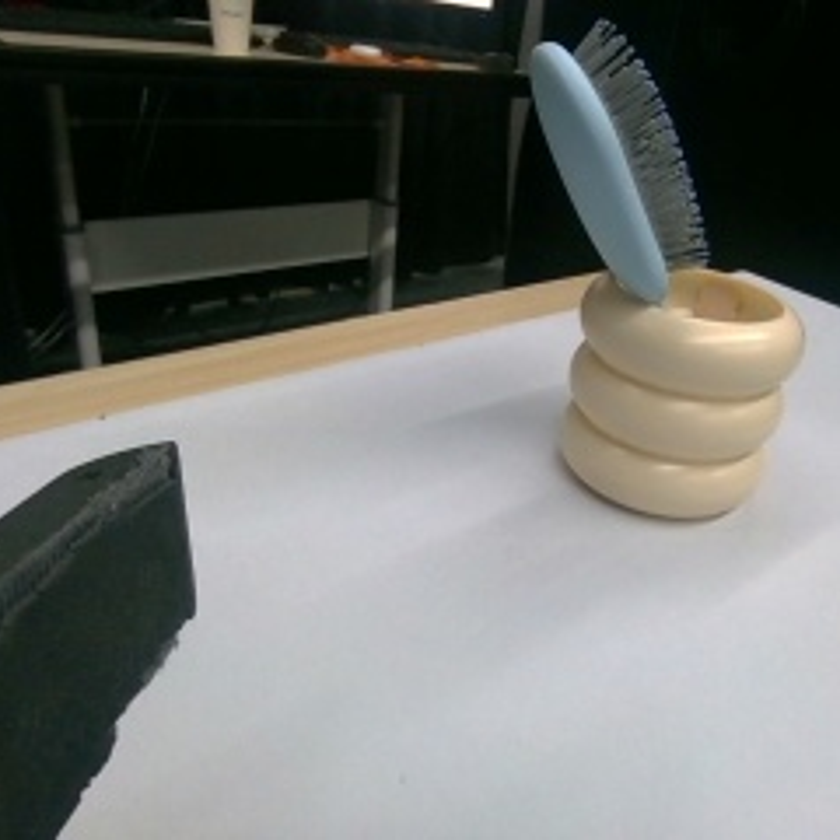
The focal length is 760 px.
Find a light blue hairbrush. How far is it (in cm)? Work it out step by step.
Pixel: (603, 113)
Endpoints: (568, 185), (678, 141)
Apparent span = sqrt((678 - 568)^2 + (185 - 141)^2) = 118 px
Real span: about 4.5 cm
Depth = focal length * real span / apparent span = 760 * 4.5 / 118 = 29.0 cm
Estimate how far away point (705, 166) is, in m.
1.588
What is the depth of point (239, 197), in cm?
174.8
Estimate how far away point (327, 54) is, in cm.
132.6
